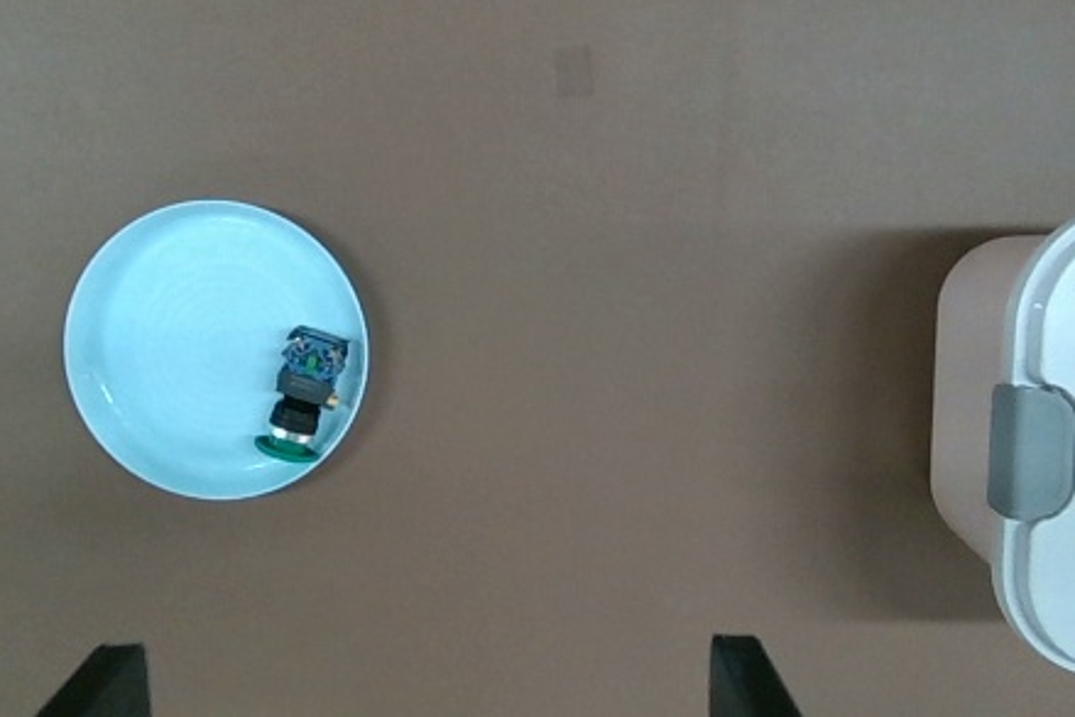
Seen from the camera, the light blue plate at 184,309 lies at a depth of 586 mm.
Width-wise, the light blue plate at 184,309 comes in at 184 mm.
